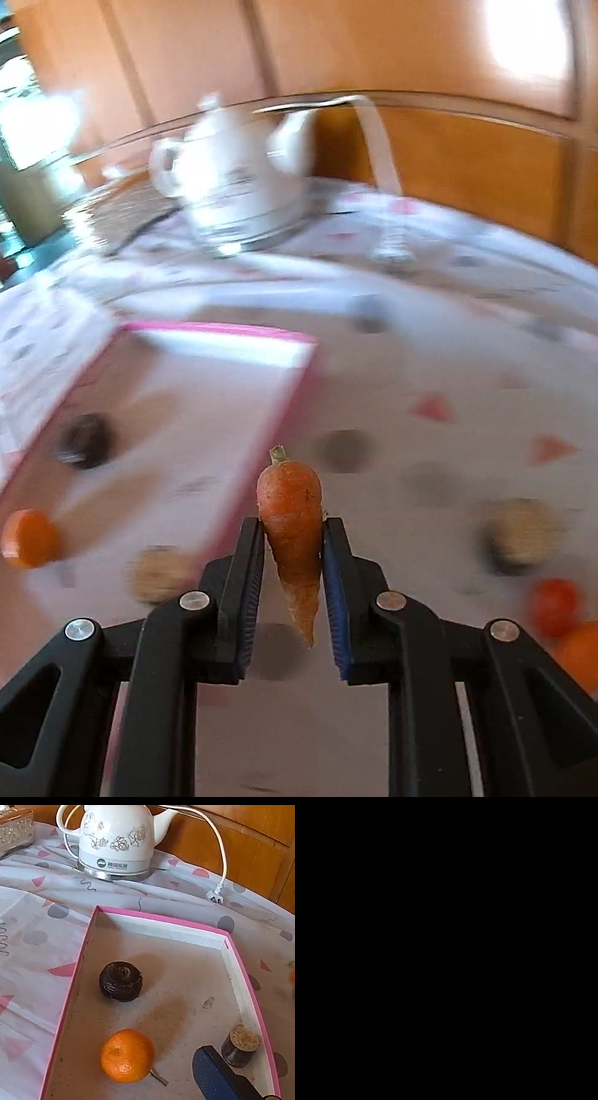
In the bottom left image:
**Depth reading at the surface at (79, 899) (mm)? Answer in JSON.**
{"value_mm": 384}

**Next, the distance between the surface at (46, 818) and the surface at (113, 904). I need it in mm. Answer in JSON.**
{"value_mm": 448}

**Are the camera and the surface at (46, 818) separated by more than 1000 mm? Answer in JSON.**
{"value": false}

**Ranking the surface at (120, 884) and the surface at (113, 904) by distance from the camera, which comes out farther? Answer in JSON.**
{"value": "surface at (120, 884)"}

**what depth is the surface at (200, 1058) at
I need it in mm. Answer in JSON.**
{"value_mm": 106}

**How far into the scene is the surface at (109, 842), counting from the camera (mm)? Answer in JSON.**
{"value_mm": 428}

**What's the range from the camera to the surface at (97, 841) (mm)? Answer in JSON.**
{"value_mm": 432}

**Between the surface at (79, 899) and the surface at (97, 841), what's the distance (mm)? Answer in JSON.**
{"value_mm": 131}

